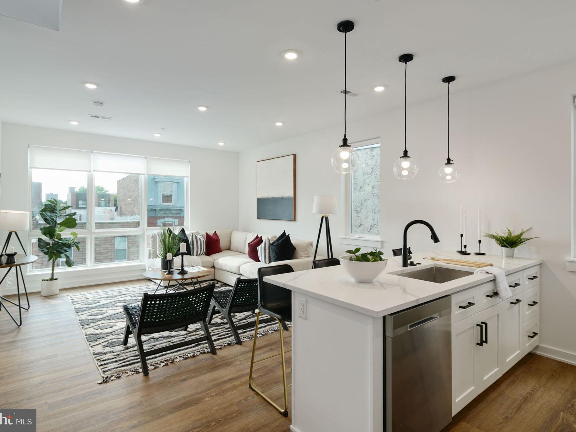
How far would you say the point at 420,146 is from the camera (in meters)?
3.94

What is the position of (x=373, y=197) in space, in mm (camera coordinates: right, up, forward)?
(1218, 270, 4605)

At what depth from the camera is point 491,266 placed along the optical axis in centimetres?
244

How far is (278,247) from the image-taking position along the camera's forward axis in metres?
5.00

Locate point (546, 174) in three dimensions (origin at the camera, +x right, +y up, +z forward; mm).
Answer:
(2385, 380, 2984)

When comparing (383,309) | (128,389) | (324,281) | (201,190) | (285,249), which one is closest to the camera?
(383,309)

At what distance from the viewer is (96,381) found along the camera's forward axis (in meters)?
2.57

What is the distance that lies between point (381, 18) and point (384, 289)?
1.83 metres

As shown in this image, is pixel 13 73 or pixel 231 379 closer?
pixel 231 379

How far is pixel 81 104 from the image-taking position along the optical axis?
4108mm

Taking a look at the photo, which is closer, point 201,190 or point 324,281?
point 324,281

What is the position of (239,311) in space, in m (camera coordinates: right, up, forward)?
(-0.51, -1.01, 3.43)

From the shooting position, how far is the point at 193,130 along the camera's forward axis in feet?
17.8

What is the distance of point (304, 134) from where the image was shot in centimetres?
559

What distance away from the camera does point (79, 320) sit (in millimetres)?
3971

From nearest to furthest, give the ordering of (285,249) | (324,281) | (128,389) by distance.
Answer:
(324,281) < (128,389) < (285,249)

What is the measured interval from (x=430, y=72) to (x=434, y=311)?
237 cm

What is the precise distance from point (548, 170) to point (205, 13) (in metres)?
3.20

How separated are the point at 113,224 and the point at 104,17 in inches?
180

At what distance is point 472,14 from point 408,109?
1.90 m

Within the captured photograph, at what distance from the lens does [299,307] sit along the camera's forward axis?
193 centimetres

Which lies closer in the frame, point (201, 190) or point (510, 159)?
point (510, 159)

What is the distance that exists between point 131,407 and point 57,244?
3865mm
